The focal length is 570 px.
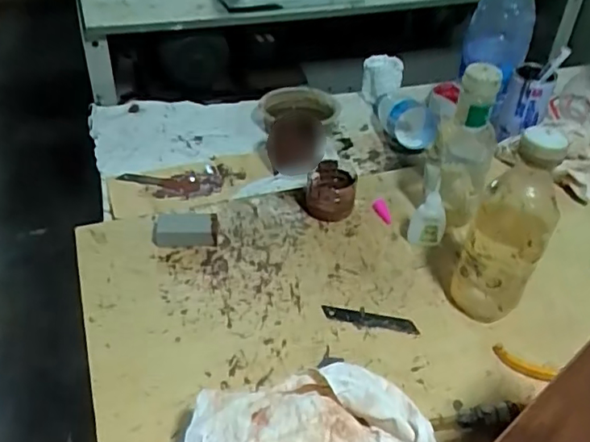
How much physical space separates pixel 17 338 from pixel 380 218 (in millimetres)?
1341

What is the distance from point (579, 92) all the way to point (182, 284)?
75.4cm

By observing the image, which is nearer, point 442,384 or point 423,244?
point 442,384

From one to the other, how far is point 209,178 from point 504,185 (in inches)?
15.94

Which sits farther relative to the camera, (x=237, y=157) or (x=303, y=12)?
(x=303, y=12)

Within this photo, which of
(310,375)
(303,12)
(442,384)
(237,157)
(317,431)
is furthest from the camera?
(303,12)

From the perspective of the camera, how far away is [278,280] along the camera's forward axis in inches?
25.26

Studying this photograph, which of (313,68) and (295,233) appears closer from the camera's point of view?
(295,233)

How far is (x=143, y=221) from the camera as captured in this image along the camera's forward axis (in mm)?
708

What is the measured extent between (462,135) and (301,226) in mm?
220

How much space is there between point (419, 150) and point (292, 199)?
0.760ft

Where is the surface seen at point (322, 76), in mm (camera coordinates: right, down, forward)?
(80, -417, 1645)

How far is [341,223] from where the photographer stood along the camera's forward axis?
0.72 metres

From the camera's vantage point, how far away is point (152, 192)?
0.77 meters

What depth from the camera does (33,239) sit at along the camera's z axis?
203.5 centimetres

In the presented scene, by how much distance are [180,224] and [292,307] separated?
0.17 meters

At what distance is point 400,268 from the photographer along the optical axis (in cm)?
66.0

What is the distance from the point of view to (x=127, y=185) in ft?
2.62

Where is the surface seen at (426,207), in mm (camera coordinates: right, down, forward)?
(153, -15, 661)

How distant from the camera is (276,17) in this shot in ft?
3.90

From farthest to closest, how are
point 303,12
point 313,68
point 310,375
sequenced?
point 313,68 → point 303,12 → point 310,375

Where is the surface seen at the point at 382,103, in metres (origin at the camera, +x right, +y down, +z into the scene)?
(0.146, -0.196, 0.953)

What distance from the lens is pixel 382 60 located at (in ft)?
3.22
